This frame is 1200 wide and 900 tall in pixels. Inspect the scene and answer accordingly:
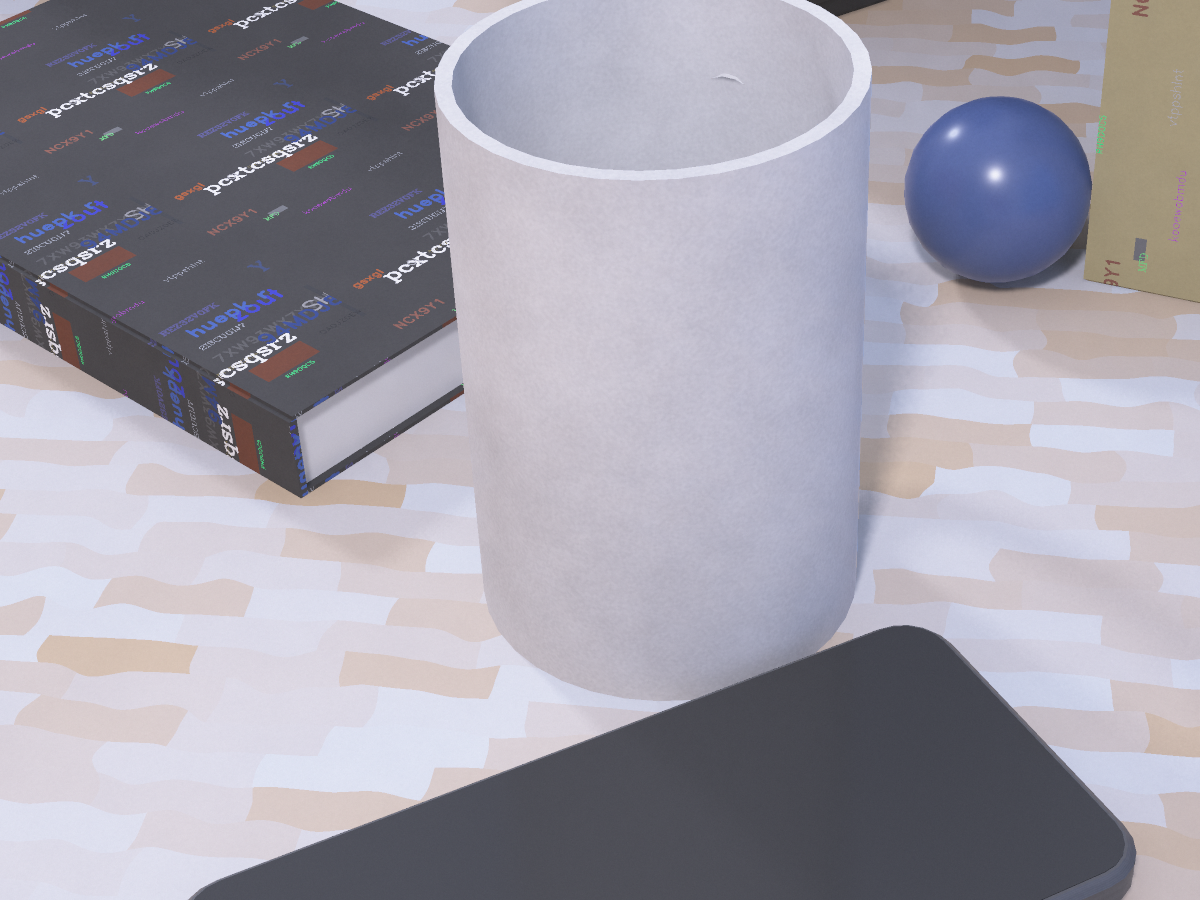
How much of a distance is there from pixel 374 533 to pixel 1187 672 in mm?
164

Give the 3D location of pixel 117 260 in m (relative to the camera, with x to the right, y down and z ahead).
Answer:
(-0.110, -0.043, 0.513)

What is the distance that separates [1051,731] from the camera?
1.337ft

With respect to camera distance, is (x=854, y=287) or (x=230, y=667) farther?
(x=230, y=667)

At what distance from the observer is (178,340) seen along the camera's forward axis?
0.486 m

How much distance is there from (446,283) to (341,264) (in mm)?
26

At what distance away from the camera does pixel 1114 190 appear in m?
0.509

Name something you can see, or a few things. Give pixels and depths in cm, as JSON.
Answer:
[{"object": "ball", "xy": [997, 189], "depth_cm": 49.8}]

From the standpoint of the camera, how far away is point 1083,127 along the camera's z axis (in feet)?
1.918

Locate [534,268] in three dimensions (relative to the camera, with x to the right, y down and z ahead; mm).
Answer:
(-11, -30, 369)

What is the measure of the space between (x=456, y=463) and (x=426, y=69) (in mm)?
145

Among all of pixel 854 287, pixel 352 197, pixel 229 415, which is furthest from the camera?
pixel 352 197

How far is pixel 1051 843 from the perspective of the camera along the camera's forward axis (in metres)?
0.375

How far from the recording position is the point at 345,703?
0.422 m

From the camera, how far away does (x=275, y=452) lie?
0.471 metres

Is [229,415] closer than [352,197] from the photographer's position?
Yes

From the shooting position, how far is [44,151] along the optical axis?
55.6 cm

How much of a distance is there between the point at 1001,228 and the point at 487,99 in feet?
0.485
